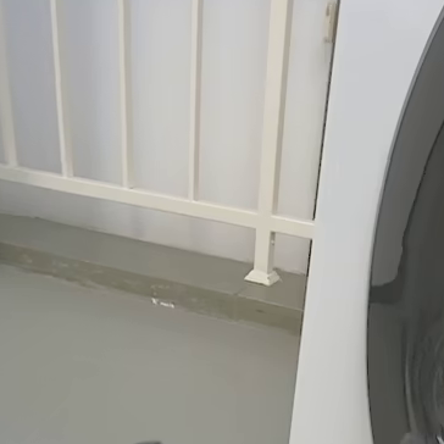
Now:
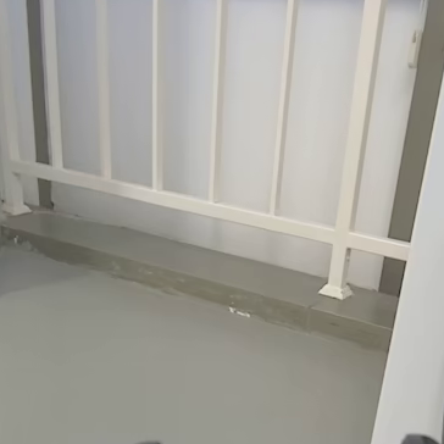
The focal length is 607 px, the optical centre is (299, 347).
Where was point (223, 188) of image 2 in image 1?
[138, 173]
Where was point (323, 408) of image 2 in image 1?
[252, 399]
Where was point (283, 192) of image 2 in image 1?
[201, 176]
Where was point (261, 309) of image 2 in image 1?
[185, 299]
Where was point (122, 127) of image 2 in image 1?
[26, 111]
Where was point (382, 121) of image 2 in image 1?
[298, 99]
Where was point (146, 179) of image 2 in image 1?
[56, 166]
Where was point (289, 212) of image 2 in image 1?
[209, 197]
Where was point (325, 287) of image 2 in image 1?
[250, 273]
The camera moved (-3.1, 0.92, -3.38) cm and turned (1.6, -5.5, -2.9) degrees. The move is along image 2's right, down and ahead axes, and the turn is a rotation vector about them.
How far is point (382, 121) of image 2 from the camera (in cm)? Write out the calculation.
Match in image 1: (298, 99)
Lens distortion: small
With the camera's turn undone = (298, 99) rotated by (-1.6, 5.5, 2.9) degrees = (368, 119)
Shift in x = 368 - 382 = -14 px
Pixels from centre = 368 - 299 = 69 px
Depth = (focal length * move right - pixels from centre * move ahead) / shift = (607 * (-3.1) - 69 * (-3.38)) / (-14) = (-1881.7 - (-233.22)) / (-14) = -1648.48 / (-14) = 117.7 cm
